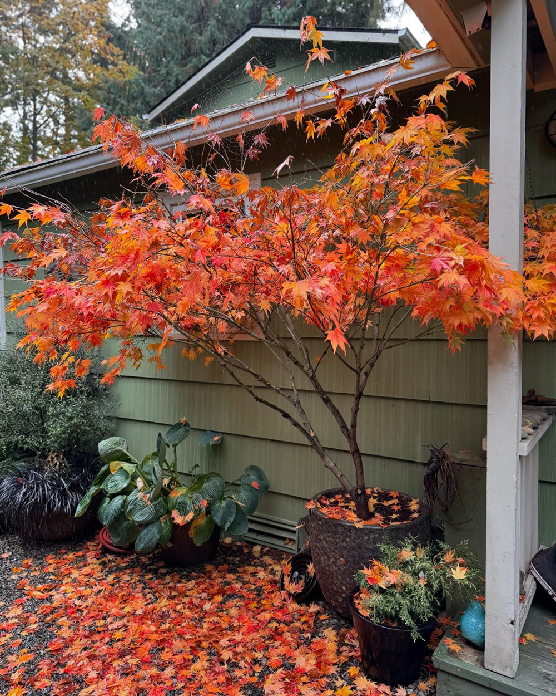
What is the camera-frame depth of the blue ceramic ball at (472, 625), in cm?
212.5
